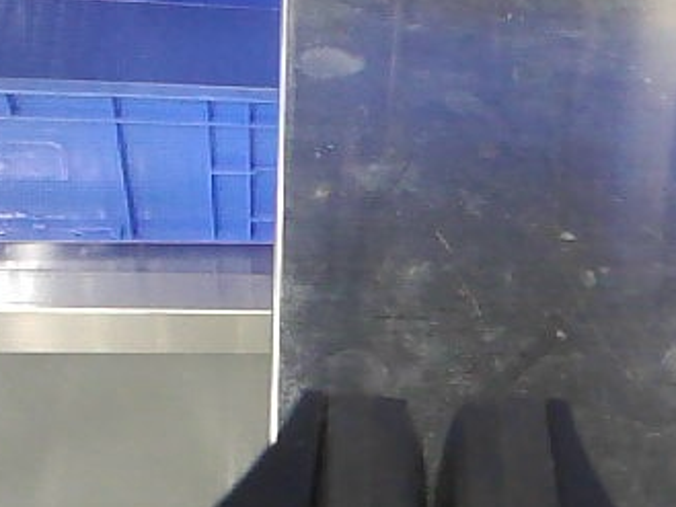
- depth to the point at x=572, y=157: 33cm
- est. distance the point at x=572, y=157 to the point at x=446, y=352: 9cm
- more distant: the point at x=81, y=460 or the point at x=446, y=352: The point at x=81, y=460
- camera depth of the point at x=666, y=401: 28cm
- the point at x=414, y=298 distance from viewpoint: 29cm
- point-to-point distance the point at x=81, y=460–the point at x=666, y=401: 106cm
- the point at x=510, y=276 camera range: 30cm
- 3D dist the point at x=428, y=333 to the point at x=510, y=276: 3cm
